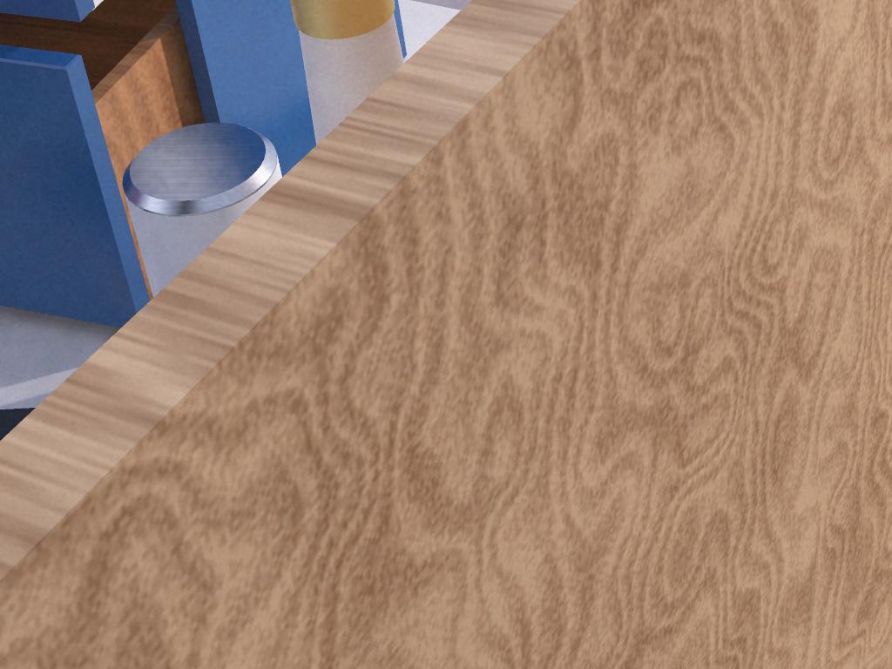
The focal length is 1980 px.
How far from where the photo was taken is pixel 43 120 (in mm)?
868

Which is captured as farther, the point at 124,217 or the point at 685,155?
the point at 124,217

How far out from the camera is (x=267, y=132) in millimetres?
985

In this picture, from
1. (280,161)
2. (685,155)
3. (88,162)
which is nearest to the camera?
(685,155)

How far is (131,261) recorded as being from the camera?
91.3 cm

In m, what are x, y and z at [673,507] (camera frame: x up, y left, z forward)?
(-0.042, -0.056, 0.484)

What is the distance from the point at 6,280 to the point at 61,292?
0.031 m

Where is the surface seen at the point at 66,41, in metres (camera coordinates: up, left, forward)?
(0.164, 0.212, 1.107)

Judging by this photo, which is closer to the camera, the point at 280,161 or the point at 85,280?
the point at 85,280

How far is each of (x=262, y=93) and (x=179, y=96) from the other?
5.6 centimetres

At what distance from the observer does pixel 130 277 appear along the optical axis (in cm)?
91.4

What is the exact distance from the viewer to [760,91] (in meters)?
0.465

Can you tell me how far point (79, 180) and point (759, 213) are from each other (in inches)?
18.37

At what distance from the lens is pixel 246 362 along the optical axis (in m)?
0.311

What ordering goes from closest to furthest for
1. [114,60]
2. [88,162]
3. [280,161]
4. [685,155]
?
1. [685,155]
2. [88,162]
3. [280,161]
4. [114,60]

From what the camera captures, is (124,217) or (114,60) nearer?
(124,217)

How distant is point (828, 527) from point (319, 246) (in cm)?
31.3

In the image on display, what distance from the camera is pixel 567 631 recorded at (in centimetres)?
44.7

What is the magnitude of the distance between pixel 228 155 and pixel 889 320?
1.093ft

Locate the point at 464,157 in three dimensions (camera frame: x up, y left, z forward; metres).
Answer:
(0.032, -0.003, 0.354)

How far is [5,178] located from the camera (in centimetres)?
90.2

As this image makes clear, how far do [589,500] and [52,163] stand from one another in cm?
50.2

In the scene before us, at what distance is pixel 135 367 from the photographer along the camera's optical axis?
306 millimetres
